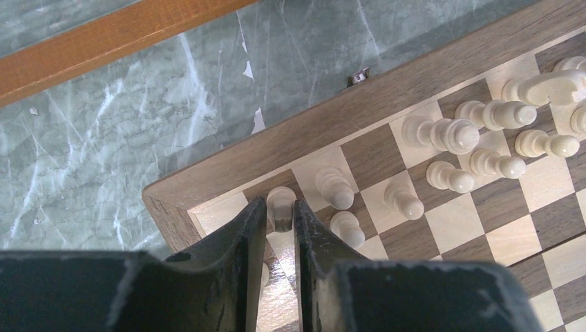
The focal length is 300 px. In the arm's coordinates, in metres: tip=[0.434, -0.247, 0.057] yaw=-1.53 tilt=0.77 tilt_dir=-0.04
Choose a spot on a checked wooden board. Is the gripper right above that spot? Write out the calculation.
Checked wooden board: at (511, 224)
Spot straight below the gripper: (278, 194)
Error right in the picture ~ 0.146 m
Error up in the picture ~ -0.021 m
Picture right, in the arm's axes = (cos(yaw), sin(yaw)) = (cos(-1.53), sin(-1.53)) = (0.041, -0.999)
Picture up, in the arm's axes = (-sin(yaw), cos(yaw)) = (0.999, 0.041)
Move = error right * picture right + error up * picture up = 0.146 * (0.041, -0.999) + (-0.021) * (0.999, 0.041) = (-0.015, -0.147) m
New position = tip + move = (0.434, -0.247) + (-0.015, -0.147) = (0.419, -0.394) m
Distance to move = sqrt((-0.015)**2 + (-0.147)**2) = 0.148 m
Lined up (within 0.02 m)? 0.148 >= 0.02, so no
